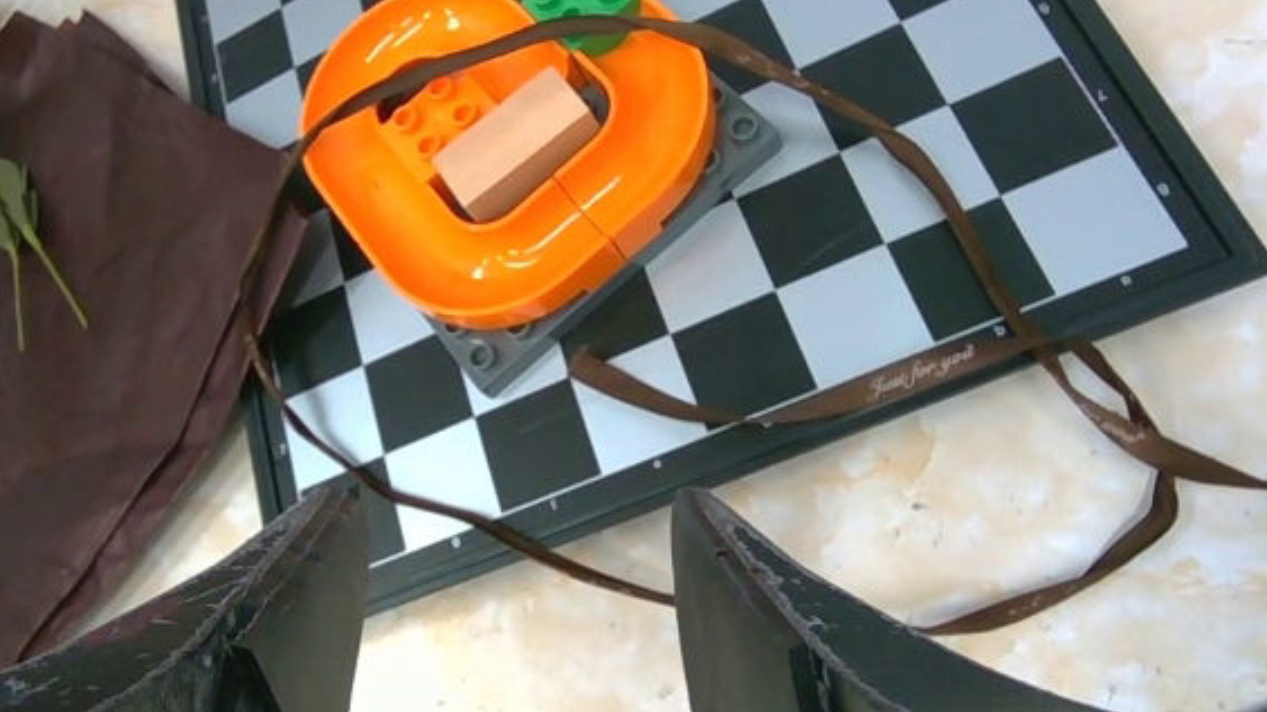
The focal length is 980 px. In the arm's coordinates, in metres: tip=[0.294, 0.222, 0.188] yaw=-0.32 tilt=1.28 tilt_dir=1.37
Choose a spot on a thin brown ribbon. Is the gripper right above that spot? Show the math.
Thin brown ribbon: at (951, 362)
Spot straight below the gripper: (719, 639)
Error right in the image ≈ 0.076 m
Error up in the image ≈ 0.067 m
Image right, in the arm's axes = (cos(yaw), sin(yaw)) = (cos(-0.32), sin(-0.32)) = (0.949, -0.315)
Image up, in the arm's axes = (-sin(yaw), cos(yaw)) = (0.315, 0.949)
Move = error right × image right + error up × image up = 0.076 × (0.949, -0.315) + 0.067 × (0.315, 0.949) = (0.093, 0.040) m
Target = tip + move = (0.294, 0.222) + (0.093, 0.040) = (0.387, 0.262) m
Distance to move = √(0.093² + 0.040²) = 0.101 m
Lined up (within 0.02 m)? 0.101 ≥ 0.02, so no
